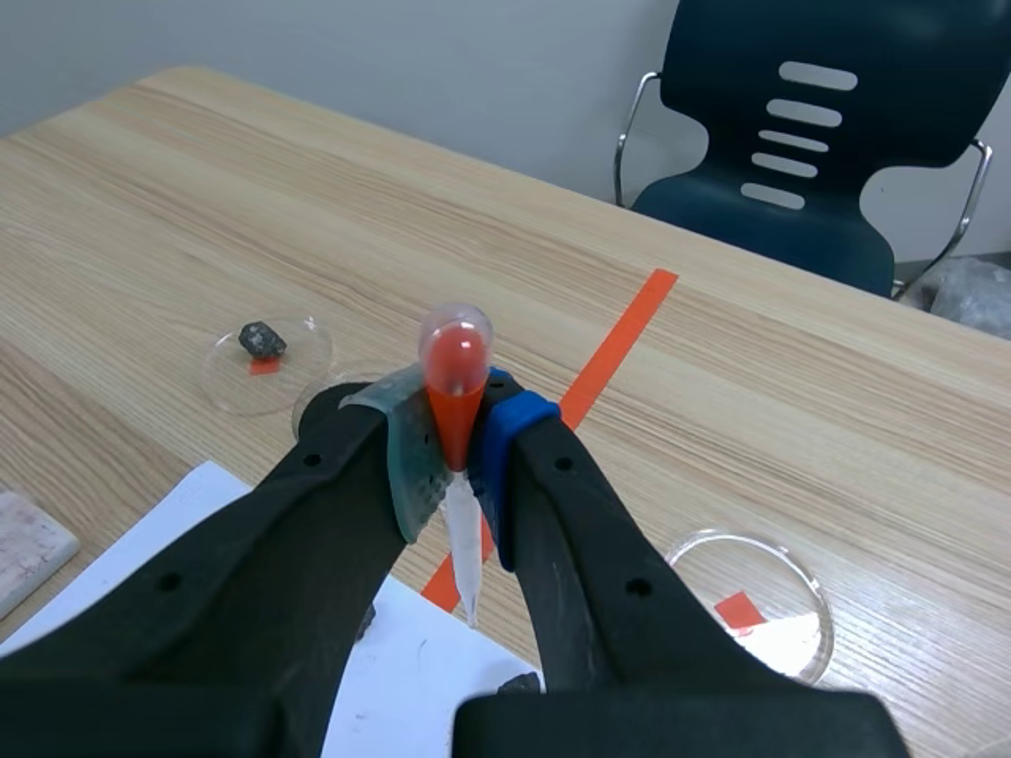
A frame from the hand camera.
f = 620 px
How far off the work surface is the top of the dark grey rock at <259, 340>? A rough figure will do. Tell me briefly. Its top is 2 cm up.
